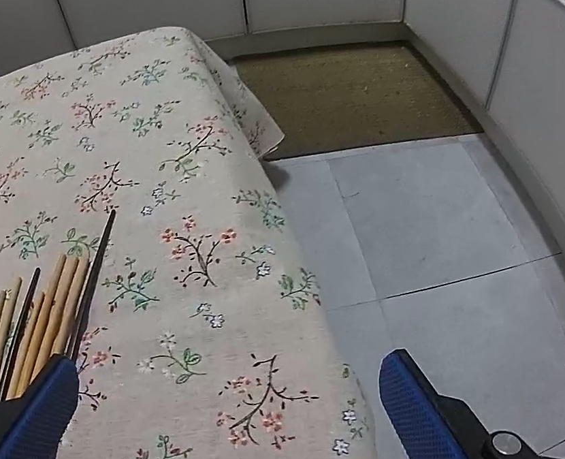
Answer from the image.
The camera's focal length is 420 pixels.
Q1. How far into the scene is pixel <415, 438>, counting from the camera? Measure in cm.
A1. 9

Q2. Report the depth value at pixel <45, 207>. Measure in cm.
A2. 31

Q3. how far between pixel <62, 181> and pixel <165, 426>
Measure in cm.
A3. 23

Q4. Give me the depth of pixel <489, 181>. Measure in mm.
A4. 746

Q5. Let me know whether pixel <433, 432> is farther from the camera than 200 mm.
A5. No

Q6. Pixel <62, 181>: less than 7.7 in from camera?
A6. No

